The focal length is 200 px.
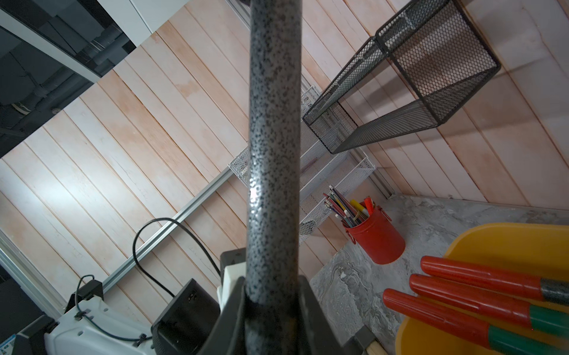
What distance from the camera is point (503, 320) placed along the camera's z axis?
0.21m

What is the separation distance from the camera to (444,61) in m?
0.32

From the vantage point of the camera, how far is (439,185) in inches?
20.64

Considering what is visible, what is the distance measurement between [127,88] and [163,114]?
14.1cm

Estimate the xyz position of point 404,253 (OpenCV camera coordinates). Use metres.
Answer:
(0.308, 0.170, 0.462)

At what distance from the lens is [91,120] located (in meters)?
0.65

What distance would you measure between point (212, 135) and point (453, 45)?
619 mm

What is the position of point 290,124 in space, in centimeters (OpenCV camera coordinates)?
(0.7, -1.8, 7.7)

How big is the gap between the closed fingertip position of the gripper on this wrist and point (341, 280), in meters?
0.54

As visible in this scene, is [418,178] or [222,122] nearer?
[418,178]

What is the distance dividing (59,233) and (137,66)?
56.6 cm

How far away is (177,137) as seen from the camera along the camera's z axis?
0.67 meters

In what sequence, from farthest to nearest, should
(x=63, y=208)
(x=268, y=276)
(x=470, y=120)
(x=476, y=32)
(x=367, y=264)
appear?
(x=63, y=208)
(x=367, y=264)
(x=470, y=120)
(x=476, y=32)
(x=268, y=276)

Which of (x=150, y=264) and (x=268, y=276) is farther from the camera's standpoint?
(x=150, y=264)

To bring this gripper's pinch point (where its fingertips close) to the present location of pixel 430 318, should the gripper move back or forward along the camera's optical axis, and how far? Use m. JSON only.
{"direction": "forward", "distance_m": 0.150}

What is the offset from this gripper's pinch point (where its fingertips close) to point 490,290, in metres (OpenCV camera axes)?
(0.254, 0.076, 0.137)

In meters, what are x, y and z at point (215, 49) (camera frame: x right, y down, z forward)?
(-0.202, -0.409, 0.694)

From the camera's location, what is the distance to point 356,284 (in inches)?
19.65

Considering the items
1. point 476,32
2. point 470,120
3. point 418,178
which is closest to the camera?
point 476,32

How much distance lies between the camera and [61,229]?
63.5cm

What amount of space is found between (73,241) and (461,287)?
96.0 centimetres

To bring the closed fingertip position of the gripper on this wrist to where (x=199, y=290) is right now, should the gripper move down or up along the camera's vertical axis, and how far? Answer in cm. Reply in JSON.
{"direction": "down", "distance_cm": 6.5}

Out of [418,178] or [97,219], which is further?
[97,219]

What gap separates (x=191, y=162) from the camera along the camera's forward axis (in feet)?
2.21

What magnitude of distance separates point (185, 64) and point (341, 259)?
31.09 inches

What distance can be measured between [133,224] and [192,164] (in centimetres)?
26.2

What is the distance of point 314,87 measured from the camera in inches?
25.01
